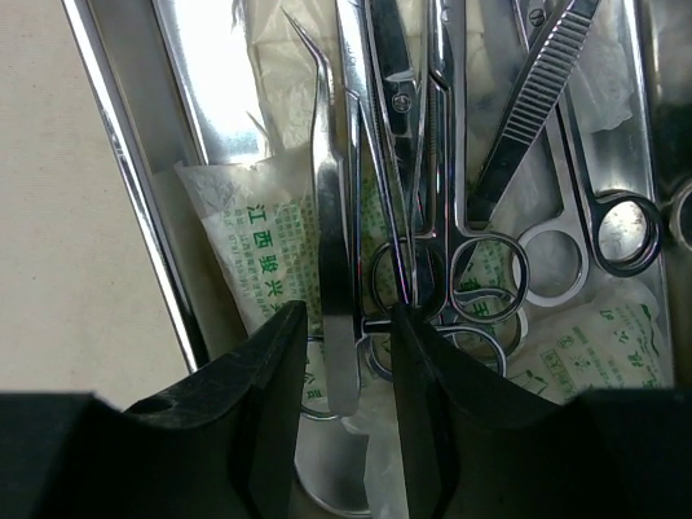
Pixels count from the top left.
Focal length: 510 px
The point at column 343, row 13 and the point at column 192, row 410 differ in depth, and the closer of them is the point at column 192, row 410.
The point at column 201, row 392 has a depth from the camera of 8.2 cm.
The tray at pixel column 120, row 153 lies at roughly 12.0 cm from the camera.
